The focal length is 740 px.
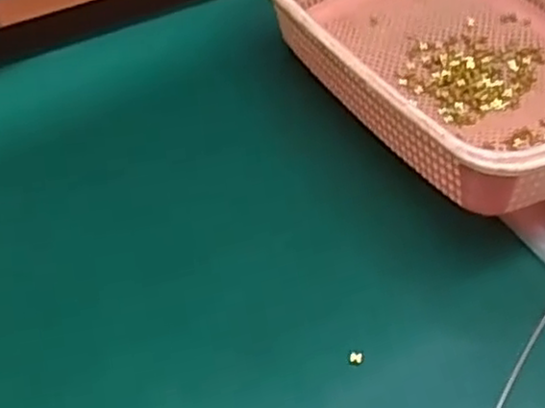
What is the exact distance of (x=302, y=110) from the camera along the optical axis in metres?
0.50

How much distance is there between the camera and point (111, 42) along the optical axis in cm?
56.1

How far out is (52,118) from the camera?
0.53 meters

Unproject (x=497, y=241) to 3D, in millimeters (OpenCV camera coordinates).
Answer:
(136, 23, 433)

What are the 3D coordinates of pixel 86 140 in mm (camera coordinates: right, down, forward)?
(-125, -43, 528)

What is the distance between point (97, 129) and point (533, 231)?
0.30m

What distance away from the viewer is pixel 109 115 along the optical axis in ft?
1.74

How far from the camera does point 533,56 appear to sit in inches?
21.11

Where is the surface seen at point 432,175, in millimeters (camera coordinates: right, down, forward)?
(96, -17, 434)

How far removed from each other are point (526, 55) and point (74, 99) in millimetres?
329

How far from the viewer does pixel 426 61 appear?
0.54 meters

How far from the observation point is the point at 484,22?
566 millimetres

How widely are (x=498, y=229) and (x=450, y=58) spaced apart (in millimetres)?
162

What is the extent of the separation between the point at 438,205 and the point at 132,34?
26.5 centimetres

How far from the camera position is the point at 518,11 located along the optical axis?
57.1cm

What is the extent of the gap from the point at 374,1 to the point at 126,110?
21.4 centimetres

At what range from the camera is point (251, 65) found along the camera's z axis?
0.53 metres
